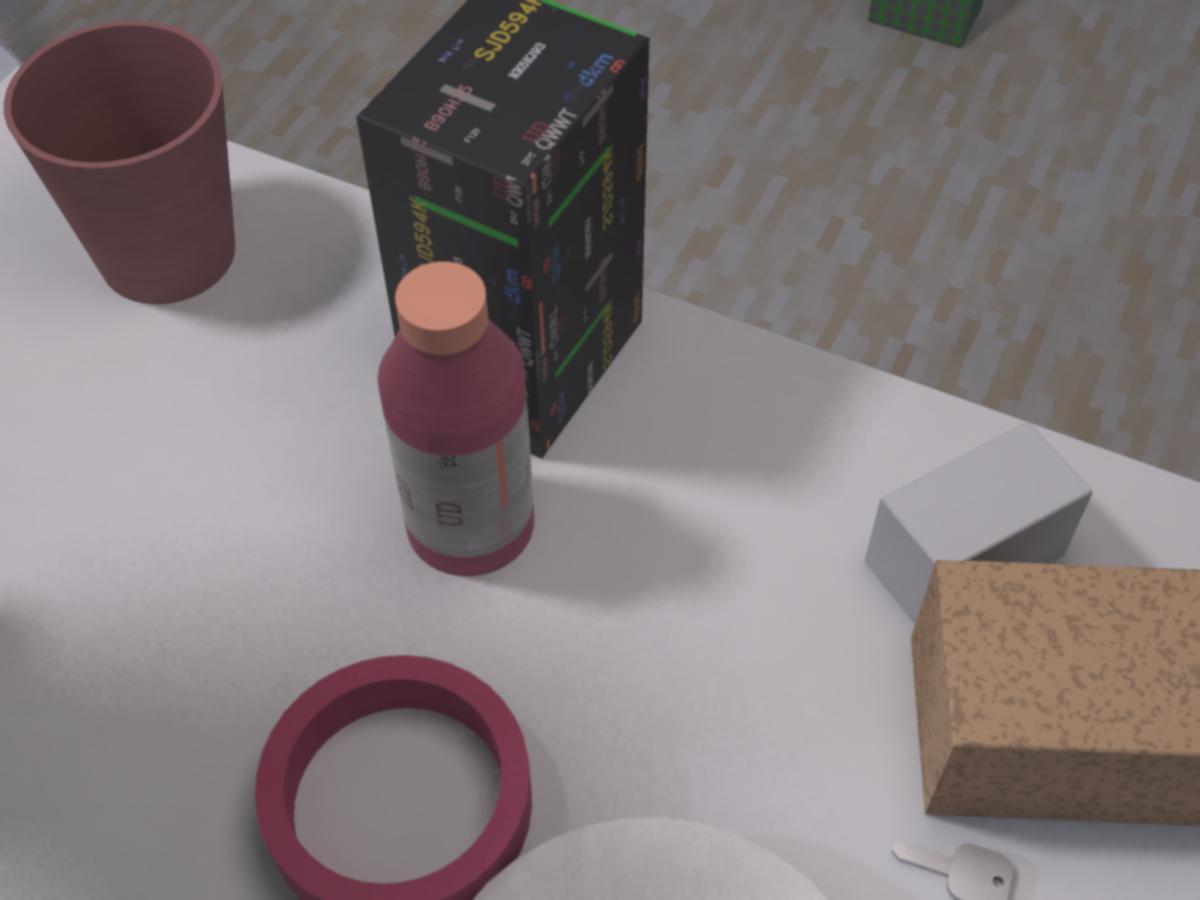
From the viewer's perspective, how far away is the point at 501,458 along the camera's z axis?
1.852 feet

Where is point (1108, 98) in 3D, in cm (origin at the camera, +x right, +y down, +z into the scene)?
(70.3, -48.6, 216.1)

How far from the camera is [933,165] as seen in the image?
6.847 ft

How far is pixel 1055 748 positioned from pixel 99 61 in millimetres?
479

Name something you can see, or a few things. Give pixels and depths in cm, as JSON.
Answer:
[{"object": "bottle", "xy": [457, 425], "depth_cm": 54.0}, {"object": "cup", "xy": [126, 112], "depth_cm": 69.5}]

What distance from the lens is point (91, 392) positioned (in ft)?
2.211

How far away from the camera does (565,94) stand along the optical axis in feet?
1.795

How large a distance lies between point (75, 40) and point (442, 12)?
1.675 metres

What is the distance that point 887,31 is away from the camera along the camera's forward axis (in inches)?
88.35

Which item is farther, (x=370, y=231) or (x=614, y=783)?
(x=370, y=231)

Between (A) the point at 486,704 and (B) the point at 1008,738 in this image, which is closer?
(B) the point at 1008,738

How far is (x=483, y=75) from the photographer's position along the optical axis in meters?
0.553

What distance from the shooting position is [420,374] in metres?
0.532

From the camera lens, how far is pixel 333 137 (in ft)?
6.965

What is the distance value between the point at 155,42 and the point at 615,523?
0.286 meters

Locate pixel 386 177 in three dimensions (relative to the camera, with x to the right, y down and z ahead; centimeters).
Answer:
(-7.6, -9.8, 56.0)

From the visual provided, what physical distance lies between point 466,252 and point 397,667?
6.03 inches

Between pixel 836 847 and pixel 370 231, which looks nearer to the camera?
pixel 836 847
